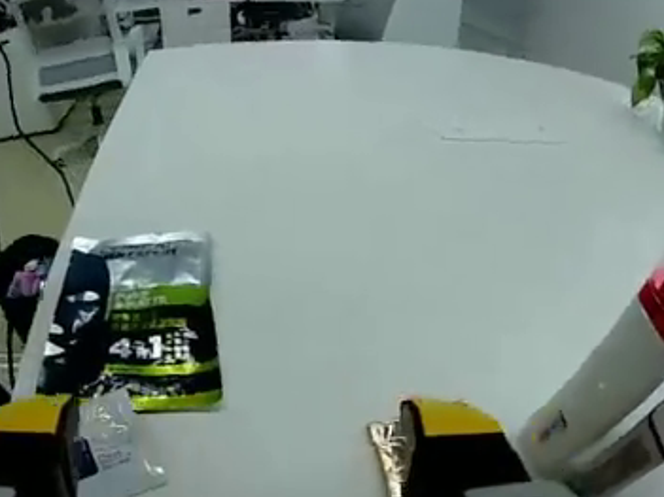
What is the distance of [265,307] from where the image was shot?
0.271 meters

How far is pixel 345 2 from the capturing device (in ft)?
6.625

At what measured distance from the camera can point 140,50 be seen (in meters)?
1.697

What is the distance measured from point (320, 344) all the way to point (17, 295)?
3.141ft

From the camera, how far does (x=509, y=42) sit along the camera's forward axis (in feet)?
9.254

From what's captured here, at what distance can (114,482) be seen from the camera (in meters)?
0.160

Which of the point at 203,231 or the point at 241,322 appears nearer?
the point at 241,322

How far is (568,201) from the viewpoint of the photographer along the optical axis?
0.438m

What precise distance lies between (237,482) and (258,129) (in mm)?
414

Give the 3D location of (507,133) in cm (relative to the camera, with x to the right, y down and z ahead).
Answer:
(28.9, -17.3, 57.4)

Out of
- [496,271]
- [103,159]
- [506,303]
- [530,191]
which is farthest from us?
[530,191]

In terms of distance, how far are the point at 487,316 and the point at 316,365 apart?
13.7 centimetres

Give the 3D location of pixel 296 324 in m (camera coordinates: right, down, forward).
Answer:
(-0.023, 0.050, 0.263)

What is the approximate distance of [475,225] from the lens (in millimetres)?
372

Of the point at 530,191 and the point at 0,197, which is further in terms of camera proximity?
the point at 0,197

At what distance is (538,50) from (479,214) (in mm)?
3097

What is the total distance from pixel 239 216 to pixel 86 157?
1.944 m

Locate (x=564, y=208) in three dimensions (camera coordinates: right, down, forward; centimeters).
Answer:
(28.6, -4.1, 42.3)

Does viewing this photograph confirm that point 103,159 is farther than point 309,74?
No

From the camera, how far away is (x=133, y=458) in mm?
173

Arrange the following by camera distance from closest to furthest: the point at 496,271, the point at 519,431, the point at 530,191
the point at 519,431 < the point at 496,271 < the point at 530,191

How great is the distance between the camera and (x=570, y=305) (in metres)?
0.303

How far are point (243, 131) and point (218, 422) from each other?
1.223 feet
